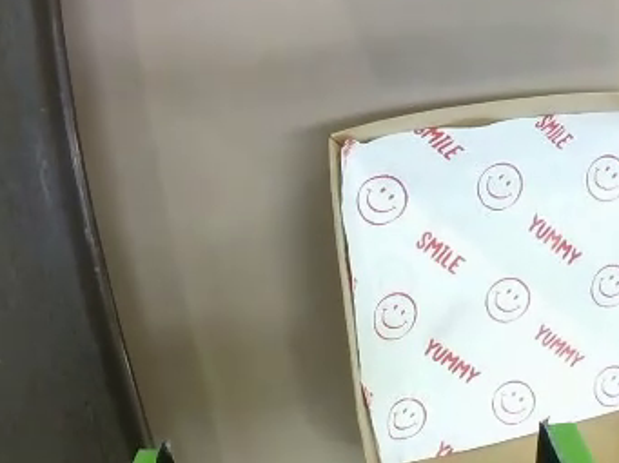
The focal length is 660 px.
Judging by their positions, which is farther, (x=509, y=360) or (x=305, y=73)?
(x=509, y=360)

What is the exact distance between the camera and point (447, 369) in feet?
0.81

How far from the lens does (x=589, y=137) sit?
0.758 ft

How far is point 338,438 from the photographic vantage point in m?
0.25

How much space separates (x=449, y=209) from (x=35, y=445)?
18.7 cm

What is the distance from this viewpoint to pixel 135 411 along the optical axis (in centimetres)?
23.7

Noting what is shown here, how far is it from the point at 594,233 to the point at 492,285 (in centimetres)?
4.6

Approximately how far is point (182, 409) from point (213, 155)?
0.10 m

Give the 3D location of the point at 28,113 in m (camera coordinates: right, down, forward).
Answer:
(-0.100, -0.041, 0.216)

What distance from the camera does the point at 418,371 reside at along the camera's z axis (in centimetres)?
24.7

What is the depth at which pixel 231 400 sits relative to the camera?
245mm

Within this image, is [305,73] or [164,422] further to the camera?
[164,422]

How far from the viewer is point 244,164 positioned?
0.23m

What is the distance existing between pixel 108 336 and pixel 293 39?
125 mm

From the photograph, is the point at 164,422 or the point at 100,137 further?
the point at 164,422

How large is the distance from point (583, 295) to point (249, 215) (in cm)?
13.4

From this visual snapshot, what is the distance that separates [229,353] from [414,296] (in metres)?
0.07

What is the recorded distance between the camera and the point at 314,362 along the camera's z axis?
0.24 meters

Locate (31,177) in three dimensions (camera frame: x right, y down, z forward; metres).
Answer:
(-0.099, -0.019, 0.220)

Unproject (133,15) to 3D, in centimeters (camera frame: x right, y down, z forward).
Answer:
(-6.2, -7.5, 21.7)

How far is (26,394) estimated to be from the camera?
0.24 meters
